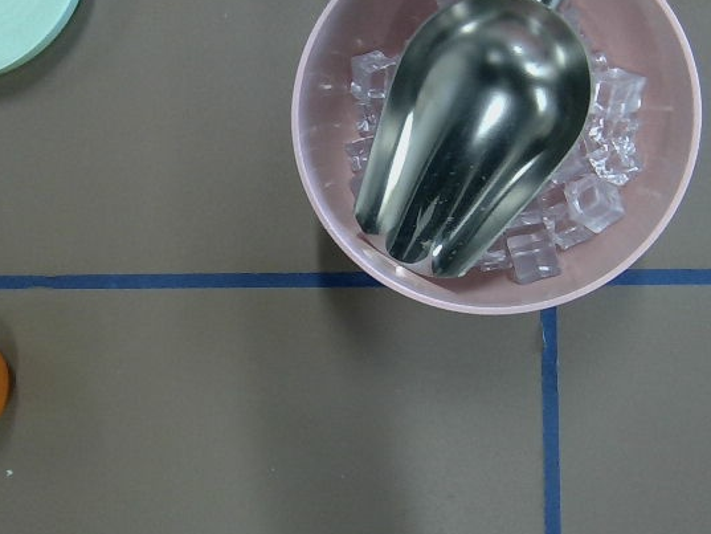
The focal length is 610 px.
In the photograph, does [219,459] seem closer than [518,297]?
No

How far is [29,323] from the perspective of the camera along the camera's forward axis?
0.43 m

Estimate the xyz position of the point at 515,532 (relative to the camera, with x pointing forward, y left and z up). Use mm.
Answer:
(388, -101, -168)

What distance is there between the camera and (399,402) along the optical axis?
0.40m

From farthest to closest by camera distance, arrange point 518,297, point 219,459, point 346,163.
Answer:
point 219,459
point 346,163
point 518,297

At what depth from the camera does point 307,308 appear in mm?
408

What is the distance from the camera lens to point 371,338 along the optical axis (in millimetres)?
403

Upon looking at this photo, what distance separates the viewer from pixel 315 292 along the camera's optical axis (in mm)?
408

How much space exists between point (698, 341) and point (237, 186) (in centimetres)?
31.3

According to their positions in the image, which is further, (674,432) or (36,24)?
(36,24)

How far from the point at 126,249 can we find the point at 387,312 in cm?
18.5

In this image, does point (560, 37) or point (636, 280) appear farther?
point (636, 280)

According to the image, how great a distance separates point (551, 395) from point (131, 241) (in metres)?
0.30

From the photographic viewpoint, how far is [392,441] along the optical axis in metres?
0.40

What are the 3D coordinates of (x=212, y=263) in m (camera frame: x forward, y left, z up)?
(0.416, 0.097, 0.003)

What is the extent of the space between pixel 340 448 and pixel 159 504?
5.10 inches

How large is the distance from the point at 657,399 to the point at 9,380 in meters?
0.43

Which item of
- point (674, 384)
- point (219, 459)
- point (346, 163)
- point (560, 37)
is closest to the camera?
point (560, 37)

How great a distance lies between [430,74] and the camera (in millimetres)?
311

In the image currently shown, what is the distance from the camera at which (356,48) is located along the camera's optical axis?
354mm

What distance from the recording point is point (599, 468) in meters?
0.38

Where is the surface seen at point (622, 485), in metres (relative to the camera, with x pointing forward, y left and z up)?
(0.383, -0.167, -0.136)

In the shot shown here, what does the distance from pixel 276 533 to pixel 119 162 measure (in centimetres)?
27.3
